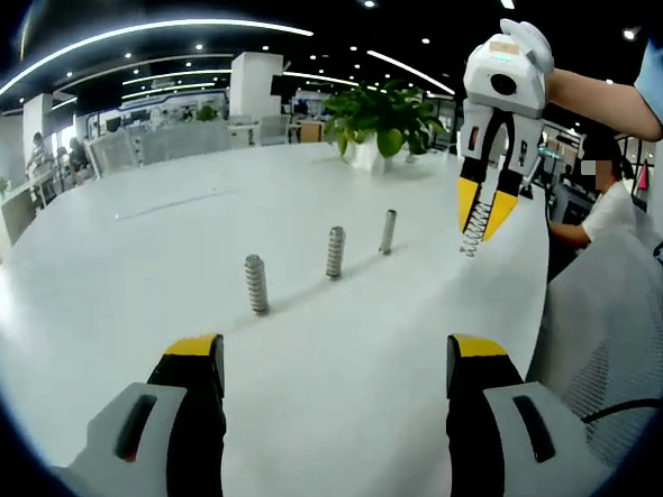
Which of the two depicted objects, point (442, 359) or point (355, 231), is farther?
point (355, 231)

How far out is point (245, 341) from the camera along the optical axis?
178 millimetres

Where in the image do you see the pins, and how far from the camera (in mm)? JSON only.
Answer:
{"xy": [334, 252], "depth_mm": 240}

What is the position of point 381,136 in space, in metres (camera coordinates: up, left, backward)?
(0.305, -0.138, -0.589)

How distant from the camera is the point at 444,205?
50.2 centimetres

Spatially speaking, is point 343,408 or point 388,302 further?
point 388,302

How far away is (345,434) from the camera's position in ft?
0.391

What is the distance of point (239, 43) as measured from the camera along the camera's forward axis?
3.368m

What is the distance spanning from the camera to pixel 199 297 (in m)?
0.212

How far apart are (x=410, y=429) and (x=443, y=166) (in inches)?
43.79

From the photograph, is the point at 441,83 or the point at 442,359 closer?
the point at 442,359

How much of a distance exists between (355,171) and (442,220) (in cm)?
35.9

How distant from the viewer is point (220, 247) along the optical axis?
11.54 inches

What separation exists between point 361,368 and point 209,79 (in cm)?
660.5

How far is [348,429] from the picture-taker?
0.123 metres

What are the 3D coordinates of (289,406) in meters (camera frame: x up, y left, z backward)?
(-0.108, 0.028, -0.135)

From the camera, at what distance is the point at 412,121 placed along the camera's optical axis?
1.902 ft

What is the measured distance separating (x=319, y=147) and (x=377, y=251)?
37.40 inches
